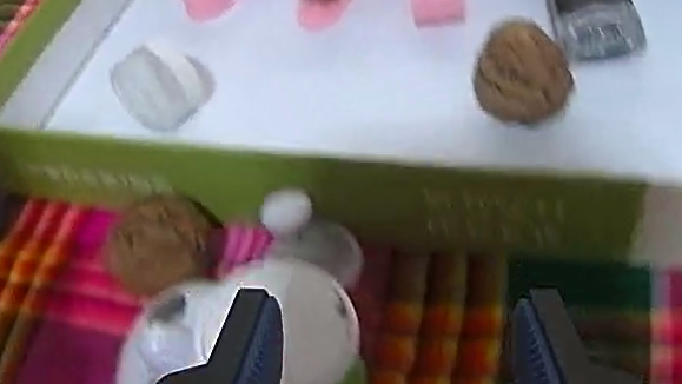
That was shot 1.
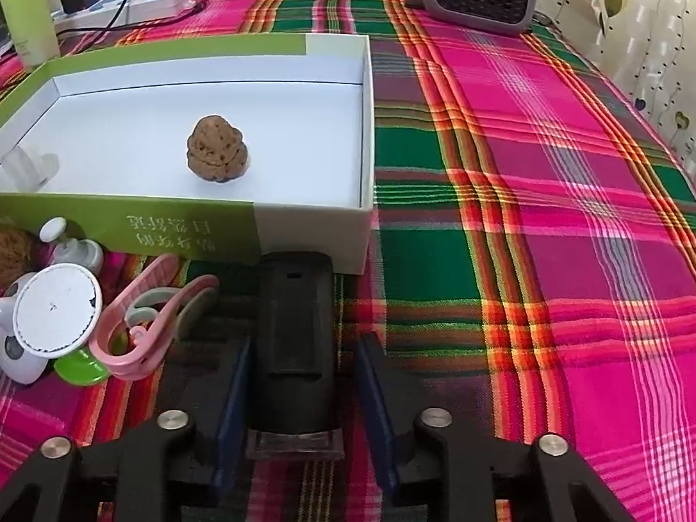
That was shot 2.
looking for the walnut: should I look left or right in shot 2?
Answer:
left
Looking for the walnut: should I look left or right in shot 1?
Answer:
right
